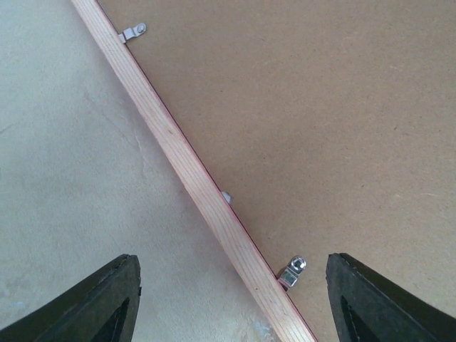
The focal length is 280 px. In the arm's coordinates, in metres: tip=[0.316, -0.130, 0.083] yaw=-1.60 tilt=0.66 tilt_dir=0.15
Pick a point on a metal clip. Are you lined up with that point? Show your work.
Metal clip: pixel (287, 279)
Spot straight below the gripper: (249, 254)
Error right in the image ≈ 0.021 m
Error up in the image ≈ -0.014 m
Image right, in the arm's axes = (cos(yaw), sin(yaw)) = (cos(-1.60), sin(-1.60)) = (-0.029, -1.000)
Image up, in the arm's axes = (-sin(yaw), cos(yaw)) = (1.000, -0.029)
Move = error right · image right + error up · image up = 0.021 · (-0.029, -1.000) + (-0.014) · (1.000, -0.029) = (-0.015, -0.021) m
New position = tip + move = (0.316, -0.130) + (-0.015, -0.021) = (0.301, -0.151) m
Distance to move = √((-0.015)² + (-0.021)²) = 0.026 m
Lined up (within 0.02 m)? 0.026 ≥ 0.02, so no
